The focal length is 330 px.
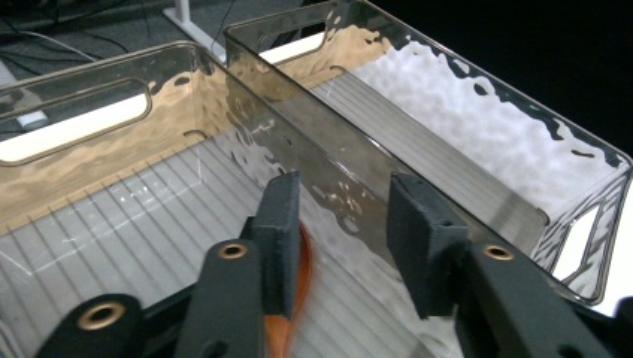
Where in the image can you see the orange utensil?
[305,267]

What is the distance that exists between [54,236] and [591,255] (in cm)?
29.5

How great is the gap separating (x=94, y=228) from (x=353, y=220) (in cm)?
15.4

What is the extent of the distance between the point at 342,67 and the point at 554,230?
0.808ft

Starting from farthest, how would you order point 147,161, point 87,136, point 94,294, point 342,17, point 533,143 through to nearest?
1. point 342,17
2. point 533,143
3. point 147,161
4. point 87,136
5. point 94,294

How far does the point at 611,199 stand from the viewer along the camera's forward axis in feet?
0.657

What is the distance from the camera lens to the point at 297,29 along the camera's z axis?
278mm

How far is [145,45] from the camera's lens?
137.7cm

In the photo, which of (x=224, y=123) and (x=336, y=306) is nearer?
(x=336, y=306)

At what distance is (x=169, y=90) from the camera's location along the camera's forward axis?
214mm

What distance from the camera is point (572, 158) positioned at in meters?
0.244

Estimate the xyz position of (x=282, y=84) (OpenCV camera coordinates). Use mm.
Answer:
(-21, -59, 203)

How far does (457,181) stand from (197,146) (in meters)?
0.216

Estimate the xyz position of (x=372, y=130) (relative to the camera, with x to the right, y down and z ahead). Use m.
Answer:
(0.052, -0.045, 0.300)

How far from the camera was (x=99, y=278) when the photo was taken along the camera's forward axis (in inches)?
6.93

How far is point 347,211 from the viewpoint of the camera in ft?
0.593

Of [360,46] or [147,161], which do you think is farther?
[360,46]

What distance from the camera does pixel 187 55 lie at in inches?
8.15
